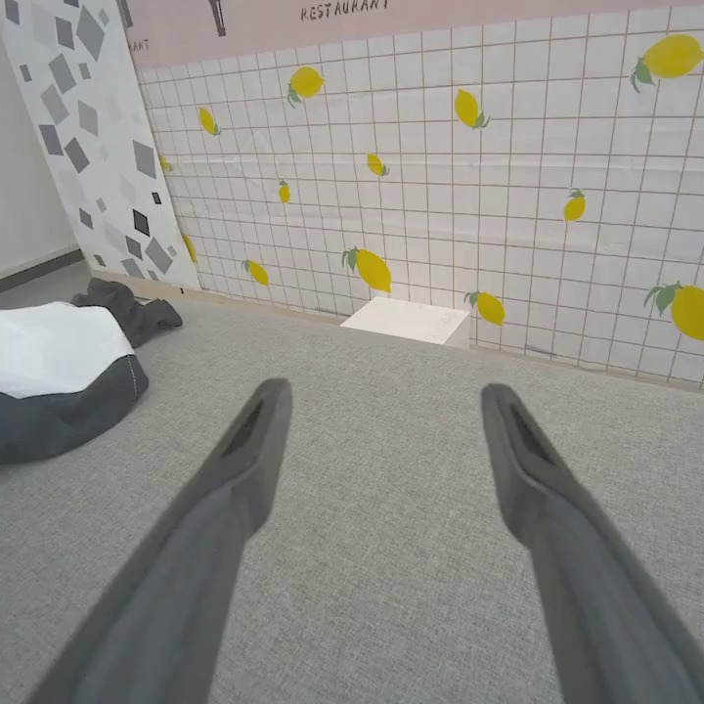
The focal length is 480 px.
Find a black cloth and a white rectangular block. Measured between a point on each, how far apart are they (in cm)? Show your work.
Black cloth: at (149, 319), depth ≈ 48.8 cm
White rectangular block: at (431, 324), depth ≈ 92.9 cm
Gap across the image ≈ 34.5 cm
Depth gap = 92.9 - 48.8 = 44.1 cm
Distance = √(gap across the image² + depth gap²) = √(34.5² + 44.1²) = 56.0 cm
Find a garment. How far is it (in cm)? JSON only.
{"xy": [19, 379], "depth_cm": 34.6}
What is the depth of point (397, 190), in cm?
90.6
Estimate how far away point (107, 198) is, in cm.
136.9
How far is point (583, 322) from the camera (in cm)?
84.4
